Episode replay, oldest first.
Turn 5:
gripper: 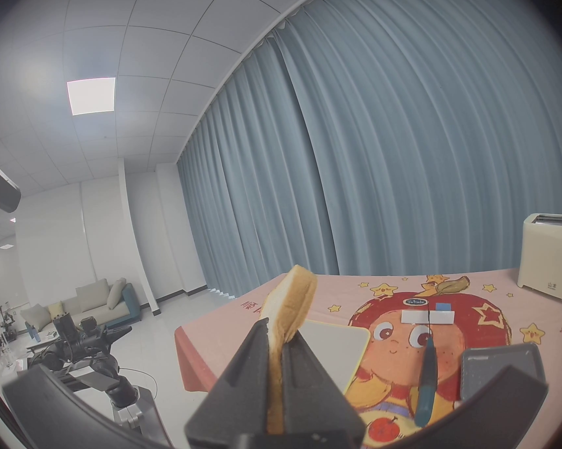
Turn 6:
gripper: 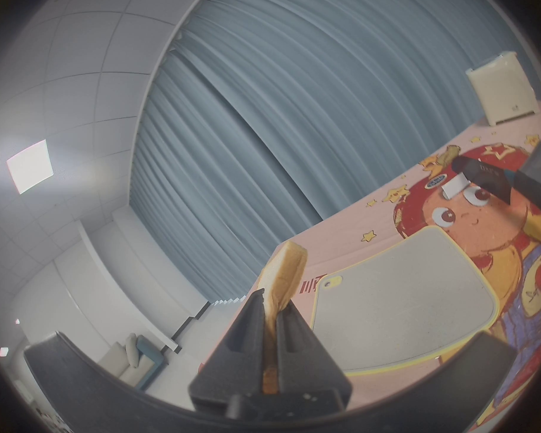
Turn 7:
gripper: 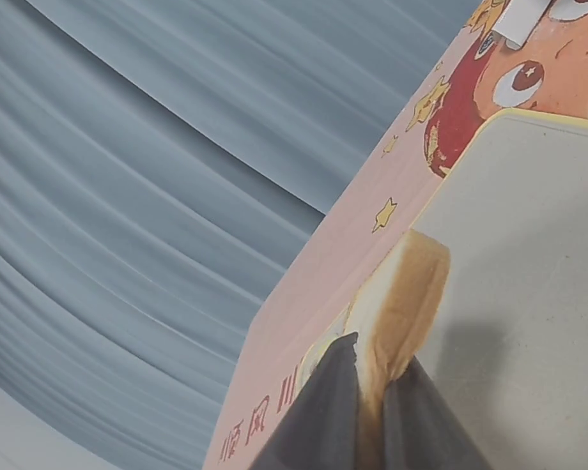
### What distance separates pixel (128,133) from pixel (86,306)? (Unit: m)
0.940 meters

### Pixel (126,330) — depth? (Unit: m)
1.552 meters

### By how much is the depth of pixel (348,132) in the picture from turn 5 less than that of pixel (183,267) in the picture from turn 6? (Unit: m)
1.612 meters

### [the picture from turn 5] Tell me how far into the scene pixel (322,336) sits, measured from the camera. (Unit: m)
0.326 meters

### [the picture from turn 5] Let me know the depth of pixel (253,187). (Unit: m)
1.698 meters

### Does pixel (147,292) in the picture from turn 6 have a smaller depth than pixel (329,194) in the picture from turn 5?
no

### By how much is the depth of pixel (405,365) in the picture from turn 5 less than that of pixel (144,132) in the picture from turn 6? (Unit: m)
1.313 meters

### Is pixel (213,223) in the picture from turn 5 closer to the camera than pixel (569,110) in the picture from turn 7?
no

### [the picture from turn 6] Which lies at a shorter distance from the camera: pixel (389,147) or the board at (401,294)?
the board at (401,294)

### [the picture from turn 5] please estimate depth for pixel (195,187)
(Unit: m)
2.718 meters

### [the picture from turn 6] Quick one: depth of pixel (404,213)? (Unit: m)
0.270 meters

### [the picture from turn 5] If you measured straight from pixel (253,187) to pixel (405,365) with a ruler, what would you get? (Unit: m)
1.701 meters

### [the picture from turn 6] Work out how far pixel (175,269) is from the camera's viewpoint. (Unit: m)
2.769 meters

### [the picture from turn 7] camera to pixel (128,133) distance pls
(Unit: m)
1.052 meters

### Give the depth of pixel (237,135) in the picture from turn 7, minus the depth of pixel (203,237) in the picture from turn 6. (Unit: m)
-0.835 meters

